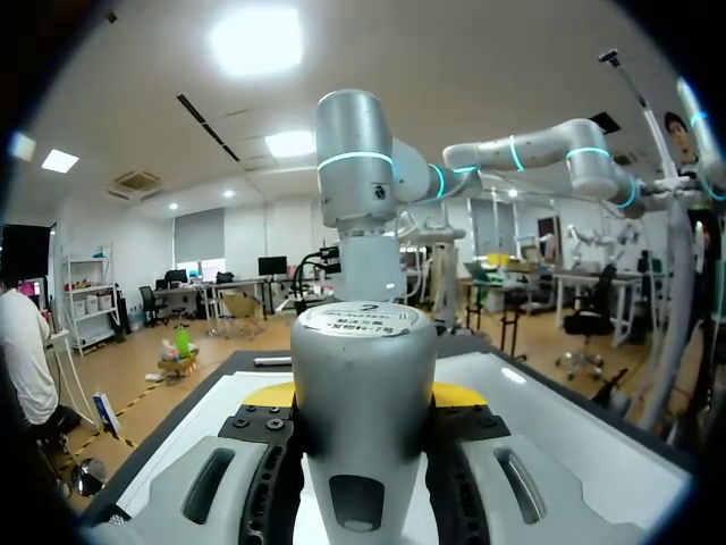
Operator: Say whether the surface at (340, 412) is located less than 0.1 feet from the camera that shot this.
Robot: no
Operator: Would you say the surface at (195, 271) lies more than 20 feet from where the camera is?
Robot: no
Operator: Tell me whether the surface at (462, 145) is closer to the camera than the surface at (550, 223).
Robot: yes
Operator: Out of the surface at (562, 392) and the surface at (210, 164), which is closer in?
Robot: the surface at (562, 392)
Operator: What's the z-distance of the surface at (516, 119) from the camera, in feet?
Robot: approximately 6.5 feet
